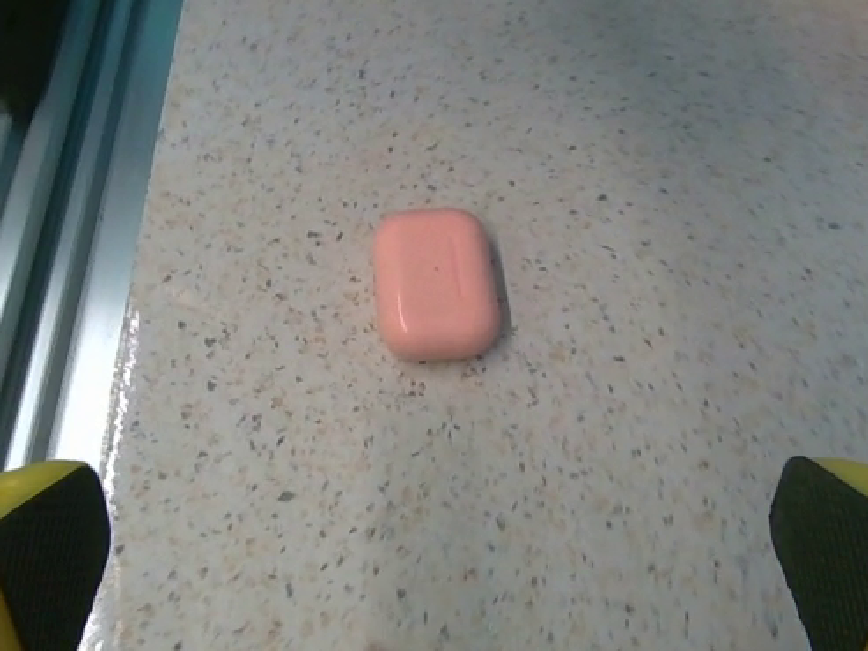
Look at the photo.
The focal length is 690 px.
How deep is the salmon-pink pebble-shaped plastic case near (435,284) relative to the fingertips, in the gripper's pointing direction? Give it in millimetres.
149
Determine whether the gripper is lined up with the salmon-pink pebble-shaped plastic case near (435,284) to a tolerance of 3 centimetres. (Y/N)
N
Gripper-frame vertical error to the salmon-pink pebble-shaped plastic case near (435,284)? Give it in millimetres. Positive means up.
-53
